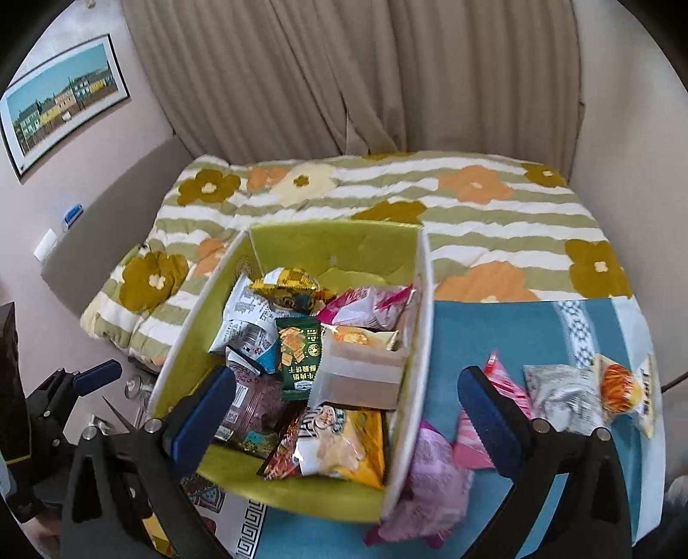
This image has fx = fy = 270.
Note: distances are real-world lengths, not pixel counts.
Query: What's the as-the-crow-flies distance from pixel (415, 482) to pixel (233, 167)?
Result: approx. 140.5cm
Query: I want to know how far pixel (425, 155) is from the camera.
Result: approx. 100.2cm
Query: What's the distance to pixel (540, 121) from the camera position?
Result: approx. 84.2cm
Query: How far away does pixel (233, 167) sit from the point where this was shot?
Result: approx. 114.8cm
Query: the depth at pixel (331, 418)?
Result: approx. 22.2cm
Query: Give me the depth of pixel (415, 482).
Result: approx. 17.3cm
